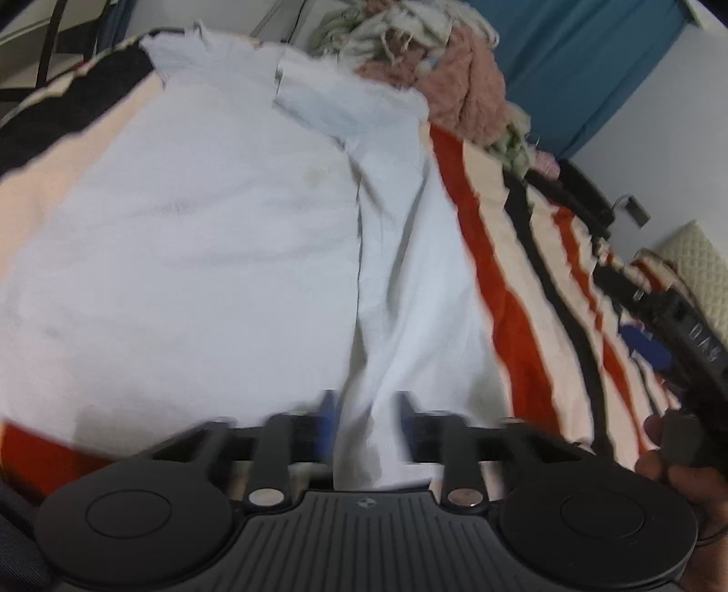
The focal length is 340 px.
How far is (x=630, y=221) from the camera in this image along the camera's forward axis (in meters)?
1.383

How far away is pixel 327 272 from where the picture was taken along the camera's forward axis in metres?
0.250

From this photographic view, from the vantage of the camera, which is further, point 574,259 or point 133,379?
point 574,259

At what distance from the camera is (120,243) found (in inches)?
6.96

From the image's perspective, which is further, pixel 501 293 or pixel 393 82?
pixel 393 82

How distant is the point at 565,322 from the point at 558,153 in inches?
76.66

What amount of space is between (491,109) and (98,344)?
140.9 centimetres

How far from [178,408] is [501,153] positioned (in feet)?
5.069

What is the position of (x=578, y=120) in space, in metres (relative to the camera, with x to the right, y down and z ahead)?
(1.326, -1.244, 1.569)

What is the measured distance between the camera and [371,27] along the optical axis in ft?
3.018

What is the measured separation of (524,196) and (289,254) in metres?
0.674

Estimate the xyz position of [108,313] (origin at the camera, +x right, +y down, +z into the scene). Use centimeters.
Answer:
(-15.1, -0.2, 15.5)

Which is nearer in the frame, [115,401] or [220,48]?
[115,401]

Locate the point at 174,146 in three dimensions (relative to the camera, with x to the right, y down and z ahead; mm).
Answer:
(-178, -157, 246)

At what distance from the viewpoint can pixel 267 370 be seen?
0.191 metres

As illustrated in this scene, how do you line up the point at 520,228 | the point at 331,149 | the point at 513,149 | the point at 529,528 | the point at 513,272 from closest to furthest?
the point at 529,528
the point at 331,149
the point at 513,272
the point at 520,228
the point at 513,149

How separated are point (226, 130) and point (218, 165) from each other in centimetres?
7.1

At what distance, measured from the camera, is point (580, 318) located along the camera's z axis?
0.519m

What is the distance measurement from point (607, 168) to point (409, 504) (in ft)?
7.457

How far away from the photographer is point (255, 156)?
293mm

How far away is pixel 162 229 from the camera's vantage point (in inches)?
7.86

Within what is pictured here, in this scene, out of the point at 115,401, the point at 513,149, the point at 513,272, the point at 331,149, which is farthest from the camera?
the point at 513,149

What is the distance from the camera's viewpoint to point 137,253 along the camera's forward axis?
18.1cm
